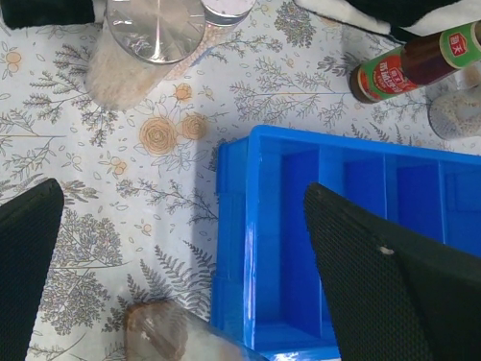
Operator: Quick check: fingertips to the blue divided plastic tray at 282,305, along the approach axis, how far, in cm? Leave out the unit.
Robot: 5.9
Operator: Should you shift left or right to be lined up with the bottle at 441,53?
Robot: right
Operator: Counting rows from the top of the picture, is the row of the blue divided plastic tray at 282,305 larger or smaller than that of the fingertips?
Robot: larger
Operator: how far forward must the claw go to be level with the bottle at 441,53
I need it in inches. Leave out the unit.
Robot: 9.6
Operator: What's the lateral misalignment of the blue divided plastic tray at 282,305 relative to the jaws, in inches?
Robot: 3.9 to the right
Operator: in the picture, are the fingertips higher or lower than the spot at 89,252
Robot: higher
